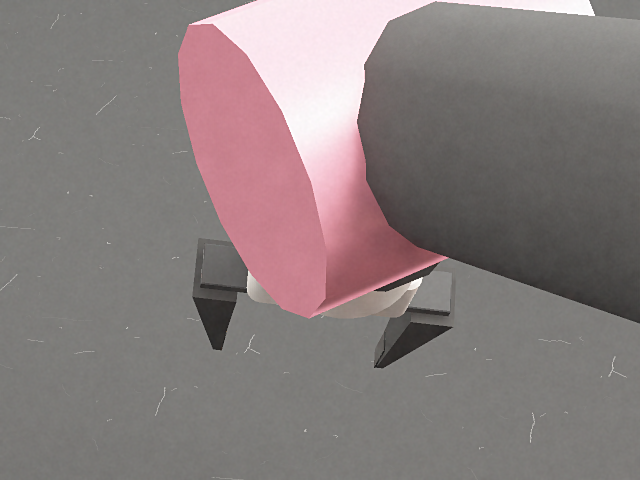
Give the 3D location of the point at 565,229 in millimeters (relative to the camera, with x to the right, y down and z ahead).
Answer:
(65, -3, 448)

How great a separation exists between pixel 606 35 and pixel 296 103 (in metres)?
0.11

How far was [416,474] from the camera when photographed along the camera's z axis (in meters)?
0.95

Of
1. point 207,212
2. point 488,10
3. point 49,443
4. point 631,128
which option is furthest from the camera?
point 207,212

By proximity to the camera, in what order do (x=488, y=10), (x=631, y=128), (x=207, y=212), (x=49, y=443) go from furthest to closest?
(x=207, y=212), (x=49, y=443), (x=488, y=10), (x=631, y=128)

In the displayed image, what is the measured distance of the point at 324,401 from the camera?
1.01 metres

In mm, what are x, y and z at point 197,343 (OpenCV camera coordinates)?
(-77, 65, 1063)

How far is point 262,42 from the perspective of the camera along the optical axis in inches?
21.62

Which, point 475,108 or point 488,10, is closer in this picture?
point 475,108

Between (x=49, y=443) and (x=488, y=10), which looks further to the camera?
(x=49, y=443)

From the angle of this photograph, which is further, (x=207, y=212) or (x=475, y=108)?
(x=207, y=212)

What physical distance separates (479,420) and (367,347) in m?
0.10

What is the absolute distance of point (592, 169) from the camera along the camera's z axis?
433mm

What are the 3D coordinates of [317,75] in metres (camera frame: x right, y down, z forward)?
(-0.001, -0.053, 0.544)

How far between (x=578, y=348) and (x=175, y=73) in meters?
0.45

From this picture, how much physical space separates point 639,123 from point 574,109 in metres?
0.03

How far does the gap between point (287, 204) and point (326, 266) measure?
0.03 metres

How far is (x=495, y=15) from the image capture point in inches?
20.57

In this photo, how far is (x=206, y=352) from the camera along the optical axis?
3.463 ft

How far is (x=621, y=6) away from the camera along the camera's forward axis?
4.412ft

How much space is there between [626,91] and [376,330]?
0.63m

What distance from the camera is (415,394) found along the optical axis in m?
1.01

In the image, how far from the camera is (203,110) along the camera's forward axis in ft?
1.98
